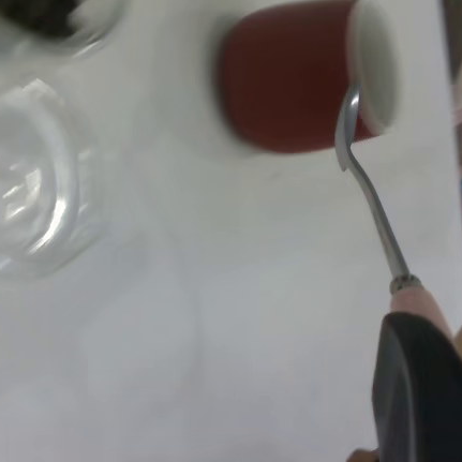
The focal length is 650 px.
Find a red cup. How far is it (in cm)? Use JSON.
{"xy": [292, 59], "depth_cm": 36.2}
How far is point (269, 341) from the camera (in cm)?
43.6
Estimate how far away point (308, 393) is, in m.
0.479
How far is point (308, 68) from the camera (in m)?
0.356
